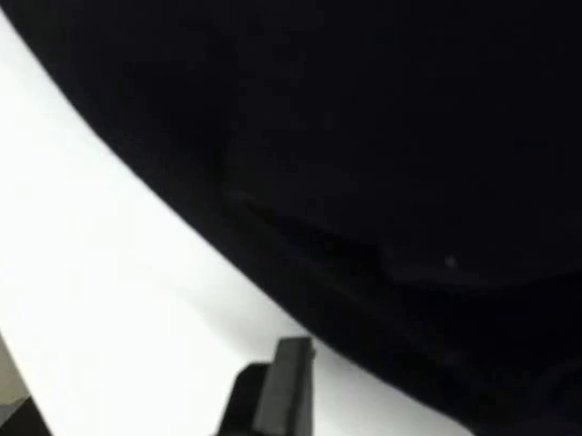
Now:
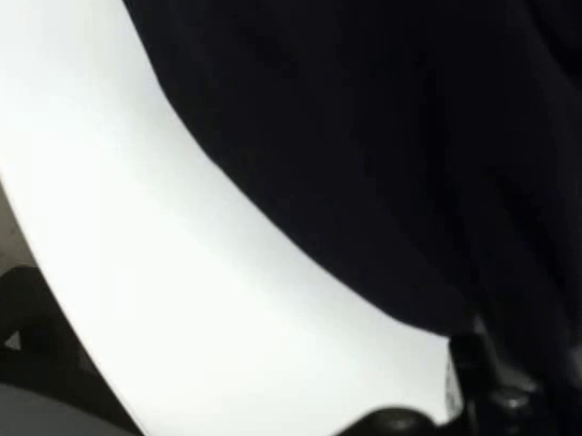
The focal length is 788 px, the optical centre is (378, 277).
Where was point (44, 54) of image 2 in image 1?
[43, 105]
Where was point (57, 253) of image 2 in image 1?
out of view
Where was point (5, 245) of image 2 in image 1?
hidden
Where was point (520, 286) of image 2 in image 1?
moved
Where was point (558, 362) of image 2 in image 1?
on the gripper
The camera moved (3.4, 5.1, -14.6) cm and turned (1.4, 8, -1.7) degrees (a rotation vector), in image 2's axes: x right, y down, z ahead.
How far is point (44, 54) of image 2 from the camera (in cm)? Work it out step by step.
Match in image 1: (43, 105)
Lens distortion: small
With the camera's turn undone = (43, 105) rotated by (-1.4, -8, 1.7) degrees = (-88, 101)
Shift in x = -88 - 44 = -132 px
Pixels from centre = -88 - 378 = -466 px
Depth = (focal length * move right - pixels from centre * move ahead) / shift = (788 * 3.4 - (-466) * (-14.6)) / (-132) = (2679.2 - 6803.6) / (-132) = -4124.4 / (-132) = 31.2 cm
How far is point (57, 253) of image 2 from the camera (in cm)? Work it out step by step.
Match in image 1: out of view, so can't triangulate
Depth: about 32.7 cm
